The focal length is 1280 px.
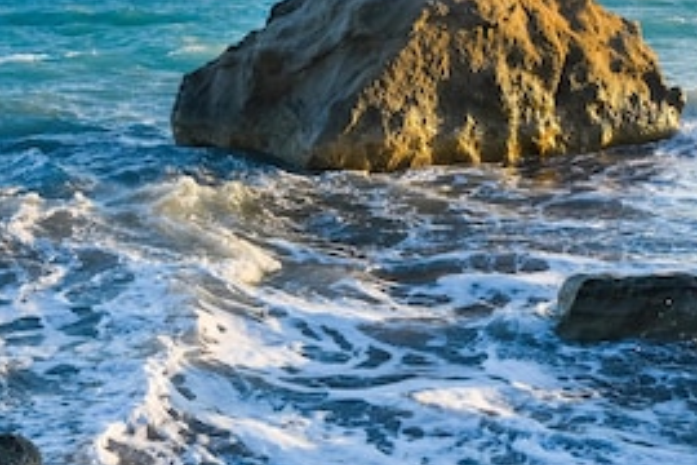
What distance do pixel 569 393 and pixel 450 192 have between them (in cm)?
686

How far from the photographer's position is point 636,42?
60.7 feet

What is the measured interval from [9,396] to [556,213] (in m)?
7.08

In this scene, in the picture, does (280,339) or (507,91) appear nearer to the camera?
(280,339)

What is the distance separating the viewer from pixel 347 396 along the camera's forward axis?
7.48 meters

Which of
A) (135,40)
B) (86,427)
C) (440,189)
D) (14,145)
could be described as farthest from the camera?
(135,40)

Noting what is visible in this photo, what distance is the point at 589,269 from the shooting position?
34.3 ft

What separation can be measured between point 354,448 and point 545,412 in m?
1.19

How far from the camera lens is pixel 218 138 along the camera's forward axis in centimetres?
1693

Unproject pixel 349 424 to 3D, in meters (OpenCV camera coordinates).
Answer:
(0.01, 1.06, 7.00)

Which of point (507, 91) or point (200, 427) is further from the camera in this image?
point (507, 91)

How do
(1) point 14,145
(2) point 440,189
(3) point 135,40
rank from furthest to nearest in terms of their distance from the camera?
1. (3) point 135,40
2. (1) point 14,145
3. (2) point 440,189

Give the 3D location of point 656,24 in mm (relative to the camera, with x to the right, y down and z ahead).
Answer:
(9311, -6237, 39782)

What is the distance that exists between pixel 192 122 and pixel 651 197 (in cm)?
644

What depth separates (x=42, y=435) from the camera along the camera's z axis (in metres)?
6.72

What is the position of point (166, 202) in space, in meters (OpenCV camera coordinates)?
(-1.83, -0.30, 12.93)

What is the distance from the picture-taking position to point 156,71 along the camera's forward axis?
28.9m

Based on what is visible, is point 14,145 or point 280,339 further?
point 14,145

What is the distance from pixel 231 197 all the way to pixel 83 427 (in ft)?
22.3

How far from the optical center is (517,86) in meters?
16.3

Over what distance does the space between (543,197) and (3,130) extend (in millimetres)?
9083

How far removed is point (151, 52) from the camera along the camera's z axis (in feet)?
109

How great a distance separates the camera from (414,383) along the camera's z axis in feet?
25.3
